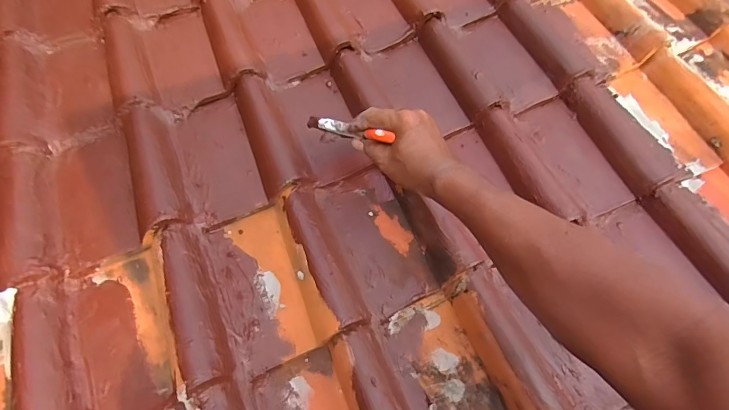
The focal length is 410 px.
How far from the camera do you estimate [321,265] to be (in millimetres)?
568

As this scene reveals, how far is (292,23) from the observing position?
801 mm

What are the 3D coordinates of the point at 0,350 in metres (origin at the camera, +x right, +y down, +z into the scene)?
(-0.483, 0.193, 0.542)

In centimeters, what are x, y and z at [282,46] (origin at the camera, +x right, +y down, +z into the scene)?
(-15.5, -29.8, 77.0)

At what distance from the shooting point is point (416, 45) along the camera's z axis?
794mm

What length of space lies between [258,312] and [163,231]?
0.18 m

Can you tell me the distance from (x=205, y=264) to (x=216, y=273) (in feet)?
0.07

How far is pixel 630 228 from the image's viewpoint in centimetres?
65.2

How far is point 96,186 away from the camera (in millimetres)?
643

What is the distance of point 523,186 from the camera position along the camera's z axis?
63.4 centimetres

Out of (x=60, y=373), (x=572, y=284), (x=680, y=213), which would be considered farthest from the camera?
(x=680, y=213)

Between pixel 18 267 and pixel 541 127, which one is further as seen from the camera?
pixel 541 127

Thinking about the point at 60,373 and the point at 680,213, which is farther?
the point at 680,213

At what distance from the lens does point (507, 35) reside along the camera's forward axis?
81.0 cm

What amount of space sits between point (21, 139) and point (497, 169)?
29.86 inches

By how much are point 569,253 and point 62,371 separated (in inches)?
23.54

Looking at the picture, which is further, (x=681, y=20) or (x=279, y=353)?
(x=681, y=20)

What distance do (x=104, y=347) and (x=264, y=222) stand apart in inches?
10.53

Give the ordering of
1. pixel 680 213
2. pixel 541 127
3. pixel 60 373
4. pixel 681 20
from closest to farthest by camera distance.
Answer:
pixel 60 373 < pixel 680 213 < pixel 541 127 < pixel 681 20

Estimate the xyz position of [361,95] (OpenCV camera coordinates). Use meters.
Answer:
(-0.006, -0.190, 0.707)

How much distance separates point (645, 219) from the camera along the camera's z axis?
0.66 metres

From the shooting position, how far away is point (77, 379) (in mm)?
515

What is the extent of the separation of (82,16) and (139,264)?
53.2 centimetres
